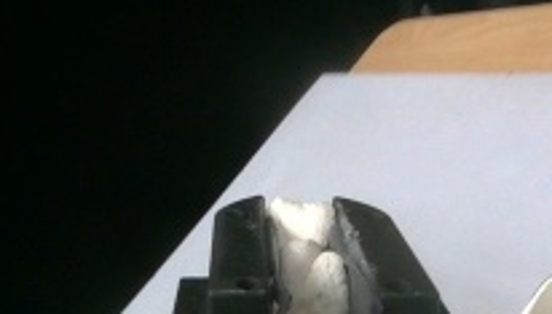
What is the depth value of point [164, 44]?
About 102.5 cm.
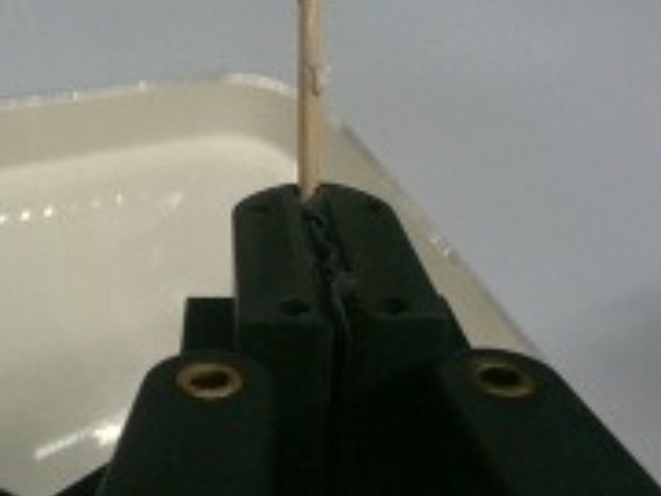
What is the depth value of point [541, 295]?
About 25.9 cm.
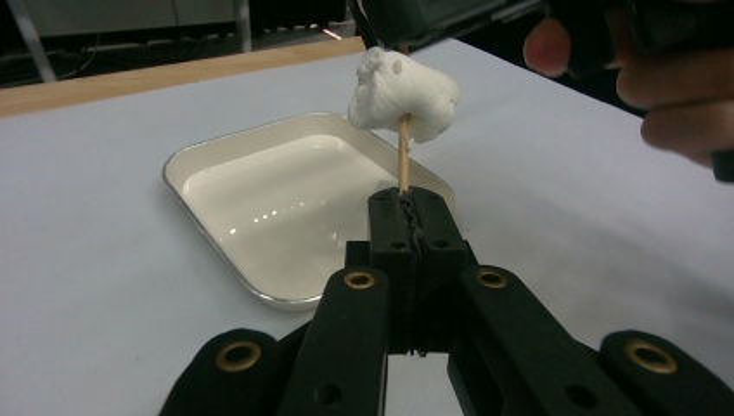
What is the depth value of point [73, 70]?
About 154.6 cm.
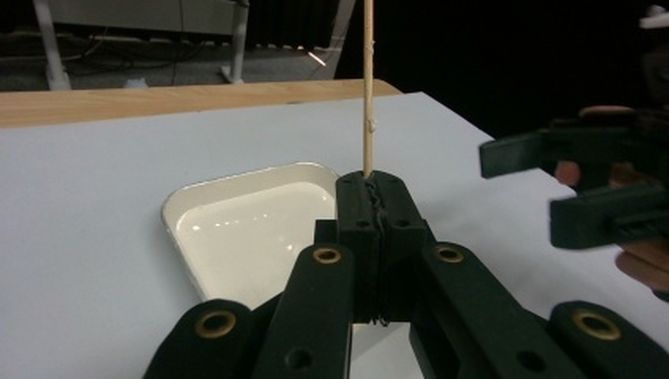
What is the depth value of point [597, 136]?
About 20.0 cm.
